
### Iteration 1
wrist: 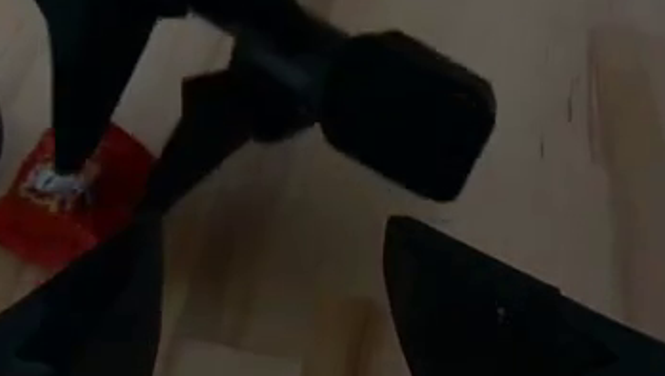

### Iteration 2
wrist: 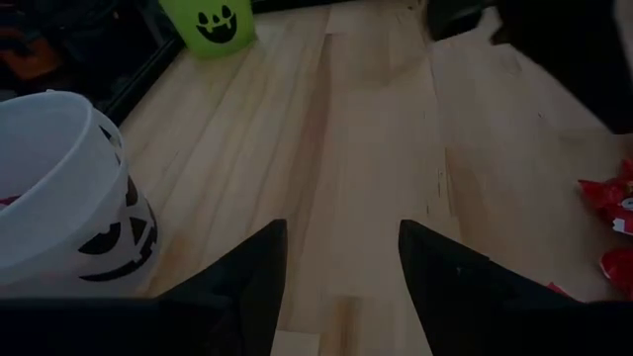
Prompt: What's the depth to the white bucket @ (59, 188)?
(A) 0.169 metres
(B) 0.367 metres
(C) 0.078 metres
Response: (A) 0.169 metres

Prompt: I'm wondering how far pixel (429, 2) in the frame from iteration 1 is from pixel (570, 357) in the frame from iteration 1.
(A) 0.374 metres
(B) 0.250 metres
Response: (B) 0.250 metres

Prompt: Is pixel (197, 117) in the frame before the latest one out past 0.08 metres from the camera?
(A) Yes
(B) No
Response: (A) Yes

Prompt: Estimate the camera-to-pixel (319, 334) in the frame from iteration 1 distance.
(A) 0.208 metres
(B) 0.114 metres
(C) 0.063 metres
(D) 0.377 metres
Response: (A) 0.208 metres

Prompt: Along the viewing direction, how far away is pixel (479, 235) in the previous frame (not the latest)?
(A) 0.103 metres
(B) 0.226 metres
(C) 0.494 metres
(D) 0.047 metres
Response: (B) 0.226 metres

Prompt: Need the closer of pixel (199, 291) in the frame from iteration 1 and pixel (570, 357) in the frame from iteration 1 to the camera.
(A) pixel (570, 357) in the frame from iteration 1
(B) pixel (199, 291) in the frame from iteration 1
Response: (A) pixel (570, 357) in the frame from iteration 1

